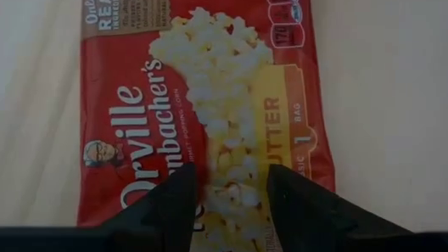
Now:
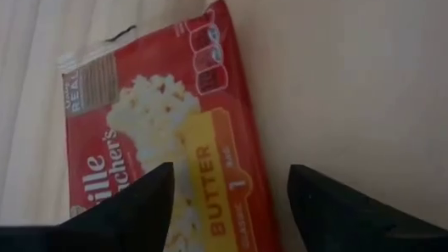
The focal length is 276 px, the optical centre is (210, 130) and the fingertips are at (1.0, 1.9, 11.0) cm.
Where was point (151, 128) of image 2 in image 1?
[211, 68]
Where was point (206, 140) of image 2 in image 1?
[276, 93]
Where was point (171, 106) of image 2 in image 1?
[240, 50]
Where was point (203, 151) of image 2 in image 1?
[271, 103]
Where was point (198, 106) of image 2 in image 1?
[271, 58]
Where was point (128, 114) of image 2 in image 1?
[181, 48]
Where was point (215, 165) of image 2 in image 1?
[283, 118]
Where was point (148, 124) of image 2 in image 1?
[208, 63]
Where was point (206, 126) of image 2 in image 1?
[278, 79]
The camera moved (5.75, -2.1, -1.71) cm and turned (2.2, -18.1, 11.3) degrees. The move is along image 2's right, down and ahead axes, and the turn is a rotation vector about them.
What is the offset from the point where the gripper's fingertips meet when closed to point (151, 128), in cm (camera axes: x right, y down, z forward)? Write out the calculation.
Match in image 1: (211, 68)
Lens distortion: small
With the camera's turn undone = (211, 68) rotated by (-2.2, 18.1, -11.3) degrees = (288, 69)
Parallax in x = 288 − 151 = 137 px
Pixels from centre = 288 − 210 = 78 px
Depth = (focal length × move right − pixels from centre × move ahead) / parallax = (276 × 5.75 − 78 × (-1.71)) / 137 = (1587 − (-133.38)) / 137 = 1720.38 / 137 = 12.6 cm
Right of the camera = (x − centre x) × depth / focal length = (151 − 210) × 12.6 / 276 = -2.7 cm
Down from the camera = (y − centre y) × depth / focal length = (128 − 130) × 12.6 / 276 = -0.1 cm
Offset = (right, down, depth) − fingertips = (-2.7, -0.1, 12.6) − (1.0, 1.9, 11.0) = (-3.7, -2.0, 1.6) cm
Between the fingers? no
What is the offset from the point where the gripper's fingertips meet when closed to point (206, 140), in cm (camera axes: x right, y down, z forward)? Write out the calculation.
Match in image 1: (276, 93)
Lens distortion: small
With the camera's turn undone = (276, 93) rotated by (-2.2, 18.1, -11.3) degrees = (369, 76)
Parallax in x = 369 − 206 = 163 px
Pixels from centre = 369 − 210 = 159 px
Depth = (focal length × move right − pixels from centre × move ahead) / parallax = (276 × 5.75 − 159 × (-1.71)) / 163 = (1587 − (-271.89)) / 163 = 1858.89 / 163 = 11.4 cm
Right of the camera = (x − centre x) × depth / focal length = (206 − 210) × 11.4 / 276 = -0.2 cm
Down from the camera = (y − centre y) × depth / focal length = (140 − 130) × 11.4 / 276 = 0.4 cm
Offset = (right, down, depth) − fingertips = (-0.2, 0.4, 11.4) − (1.0, 1.9, 11.0) = (-1.2, -1.5, 0.4) cm
Between the fingers? maybe
